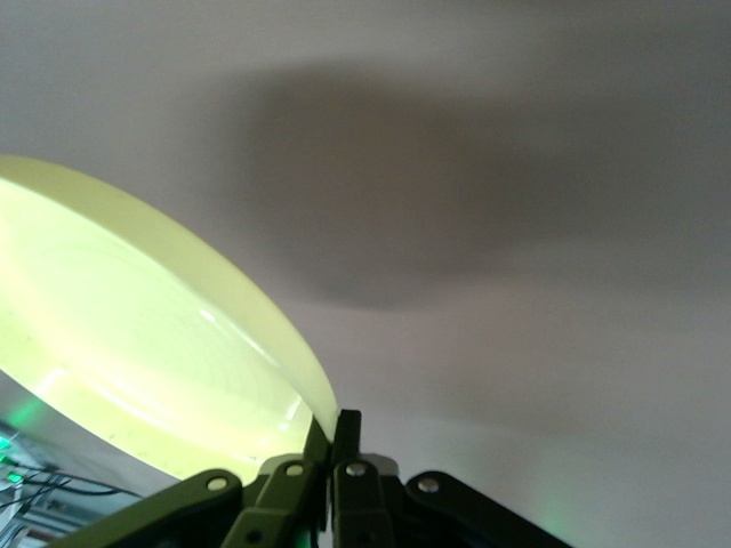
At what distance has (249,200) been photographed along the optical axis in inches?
13.23

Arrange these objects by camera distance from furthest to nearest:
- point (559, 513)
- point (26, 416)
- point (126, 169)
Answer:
1. point (26, 416)
2. point (559, 513)
3. point (126, 169)

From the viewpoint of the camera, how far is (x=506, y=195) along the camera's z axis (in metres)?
0.274

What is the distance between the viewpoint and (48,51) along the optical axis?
0.303m

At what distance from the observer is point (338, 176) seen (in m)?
0.300

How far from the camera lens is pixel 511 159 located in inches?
10.21

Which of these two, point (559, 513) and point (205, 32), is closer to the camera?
point (205, 32)

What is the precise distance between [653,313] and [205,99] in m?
0.334

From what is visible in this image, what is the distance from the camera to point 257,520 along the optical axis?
0.301ft

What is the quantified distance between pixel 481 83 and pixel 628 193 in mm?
106

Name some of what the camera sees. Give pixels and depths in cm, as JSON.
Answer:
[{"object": "yellow plate", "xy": [150, 355], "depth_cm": 19.9}]

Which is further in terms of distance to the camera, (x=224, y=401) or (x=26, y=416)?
(x=26, y=416)

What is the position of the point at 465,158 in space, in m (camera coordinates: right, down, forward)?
(0.059, -0.071, 0.267)

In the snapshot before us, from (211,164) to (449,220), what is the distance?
178 mm

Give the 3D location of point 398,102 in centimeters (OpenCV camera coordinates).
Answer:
(1.7, -10.1, 25.7)

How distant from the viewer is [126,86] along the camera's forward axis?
0.993ft

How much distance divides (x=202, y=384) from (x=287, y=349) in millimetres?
98

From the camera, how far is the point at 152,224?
10.8 centimetres
